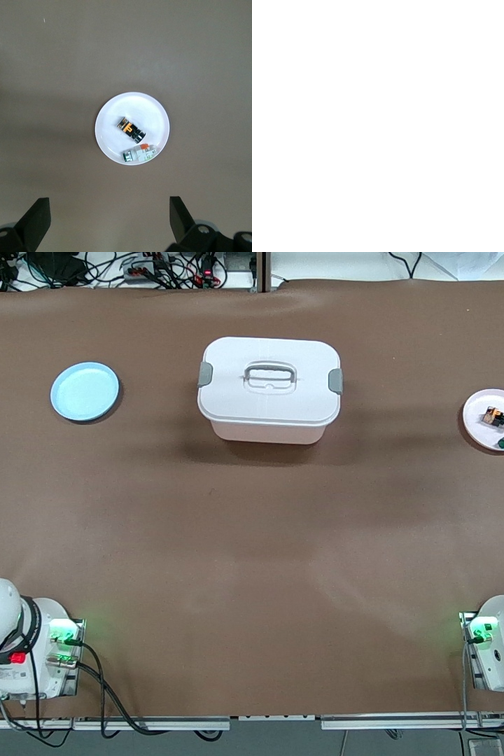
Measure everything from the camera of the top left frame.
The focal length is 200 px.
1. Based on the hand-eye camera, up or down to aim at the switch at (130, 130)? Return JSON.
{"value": "up"}
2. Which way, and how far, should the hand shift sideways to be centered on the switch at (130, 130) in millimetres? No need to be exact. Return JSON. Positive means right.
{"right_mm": 32}
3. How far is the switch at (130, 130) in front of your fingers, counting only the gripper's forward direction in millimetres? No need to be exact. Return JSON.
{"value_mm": 317}
